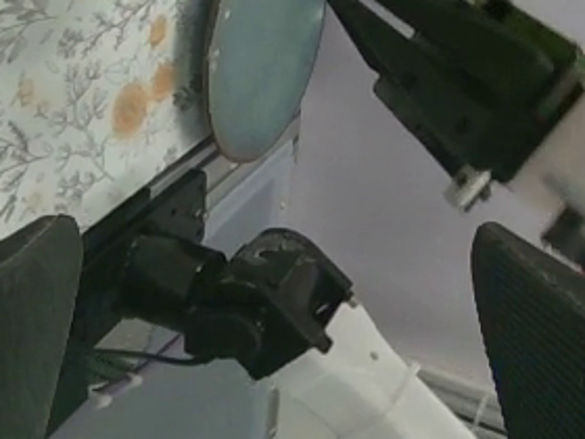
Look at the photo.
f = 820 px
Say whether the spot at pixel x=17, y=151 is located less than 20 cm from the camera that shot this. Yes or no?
no

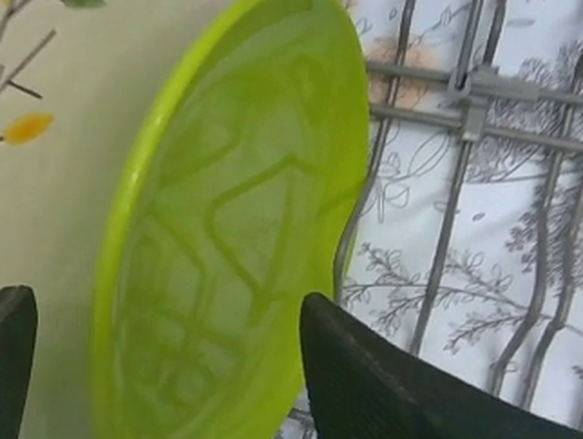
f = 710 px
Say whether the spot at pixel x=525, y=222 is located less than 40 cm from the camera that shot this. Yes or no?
yes

